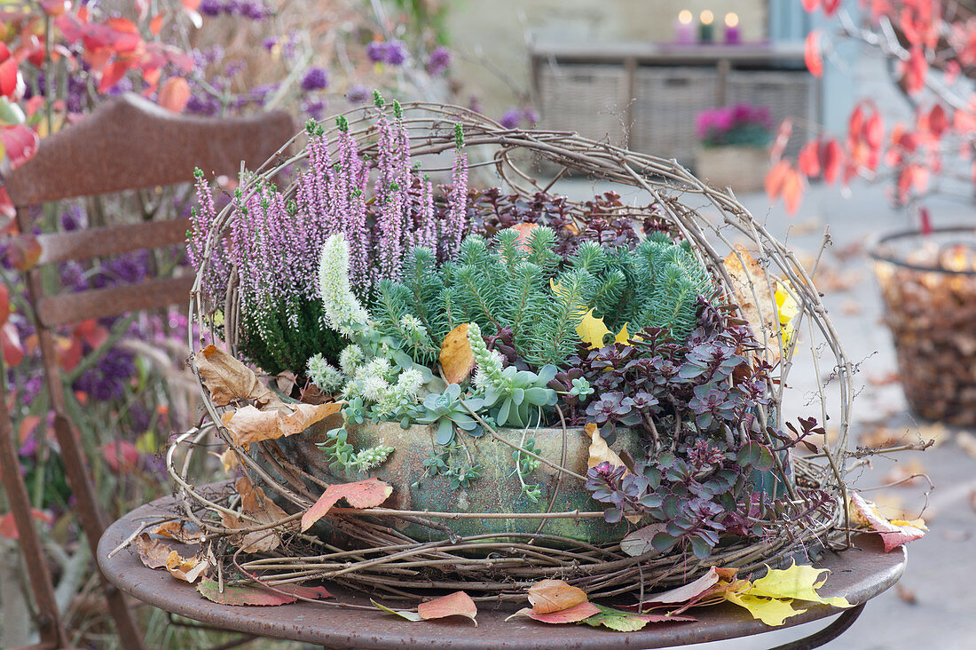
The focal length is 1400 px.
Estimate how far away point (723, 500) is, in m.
0.94
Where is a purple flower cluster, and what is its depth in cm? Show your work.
Pixel: (329, 211)
Endpoints: (194, 265), (466, 176)
Span in pixels = √((466 − 194)² + (265 − 176)²) = 286 px
Actual span ≈ 21.4 cm
Depth = focal length × actual span ÷ span in pixels = 1400 × 21.4 ÷ 286 = 104.8 cm
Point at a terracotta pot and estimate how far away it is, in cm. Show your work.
Pixel: (481, 488)
Endpoints: (255, 456), (627, 527)
Span in pixels = √((627 − 255)² + (527 − 456)²) = 379 px
Actual span ≈ 25.7 cm
Depth = focal length × actual span ÷ span in pixels = 1400 × 25.7 ÷ 379 = 94.9 cm
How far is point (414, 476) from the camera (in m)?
0.95
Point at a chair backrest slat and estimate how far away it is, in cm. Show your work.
Pixel: (110, 241)
Endpoints: (42, 250), (188, 226)
Span in pixels = √((188 − 42)² + (250 − 226)²) = 148 px
Actual span ≈ 15.1 cm
Depth = focal length × actual span ÷ span in pixels = 1400 × 15.1 ÷ 148 = 142.8 cm
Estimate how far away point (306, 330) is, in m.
1.05
